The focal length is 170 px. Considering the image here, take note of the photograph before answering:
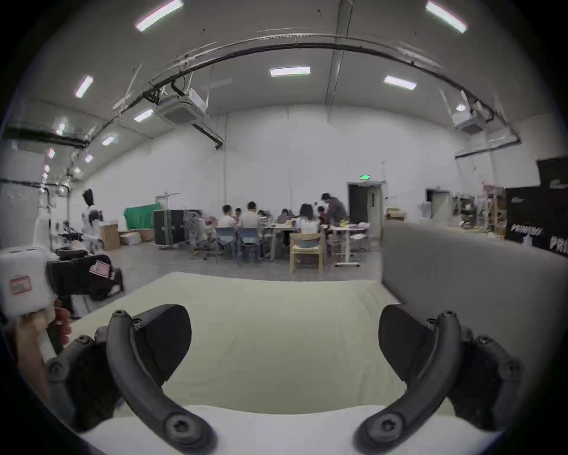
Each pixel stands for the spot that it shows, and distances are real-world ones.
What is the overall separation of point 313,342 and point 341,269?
8.390 feet

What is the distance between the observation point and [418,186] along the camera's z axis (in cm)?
541.2

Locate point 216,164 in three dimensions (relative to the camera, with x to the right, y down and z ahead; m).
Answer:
(-2.727, -2.573, 6.182)

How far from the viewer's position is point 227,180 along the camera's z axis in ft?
20.325

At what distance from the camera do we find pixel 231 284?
1.310 metres

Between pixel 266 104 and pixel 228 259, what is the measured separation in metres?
6.000

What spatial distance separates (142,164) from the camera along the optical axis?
21.473 feet

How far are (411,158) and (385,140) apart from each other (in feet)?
4.589

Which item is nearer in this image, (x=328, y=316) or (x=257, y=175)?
(x=328, y=316)

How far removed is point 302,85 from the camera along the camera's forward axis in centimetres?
441.8

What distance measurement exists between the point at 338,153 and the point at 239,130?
13.280 ft

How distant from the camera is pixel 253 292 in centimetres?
117.3

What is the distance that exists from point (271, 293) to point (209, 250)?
3.770 metres

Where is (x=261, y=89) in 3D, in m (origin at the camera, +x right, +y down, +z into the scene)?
(-0.768, -4.849, 4.559)

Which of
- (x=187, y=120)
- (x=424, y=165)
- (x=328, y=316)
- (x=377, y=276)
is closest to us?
(x=328, y=316)

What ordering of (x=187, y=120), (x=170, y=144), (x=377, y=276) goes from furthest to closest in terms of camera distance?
(x=170, y=144) > (x=187, y=120) > (x=377, y=276)

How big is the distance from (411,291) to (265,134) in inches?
261.69

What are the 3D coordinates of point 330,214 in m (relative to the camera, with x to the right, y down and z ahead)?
(1.148, -0.342, 4.083)

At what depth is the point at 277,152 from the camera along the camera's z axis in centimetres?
589.7

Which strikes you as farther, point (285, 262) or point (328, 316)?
point (285, 262)

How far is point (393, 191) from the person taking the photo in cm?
556.5

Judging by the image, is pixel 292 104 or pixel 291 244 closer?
pixel 291 244

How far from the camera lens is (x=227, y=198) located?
6262 millimetres
